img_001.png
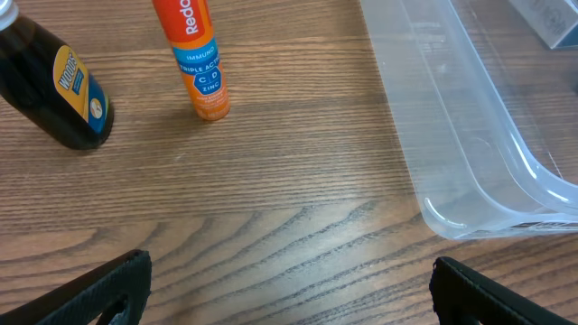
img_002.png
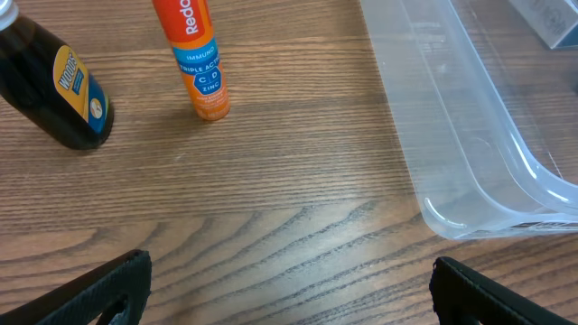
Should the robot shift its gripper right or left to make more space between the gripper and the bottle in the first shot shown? Right
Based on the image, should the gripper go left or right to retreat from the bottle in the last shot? Right
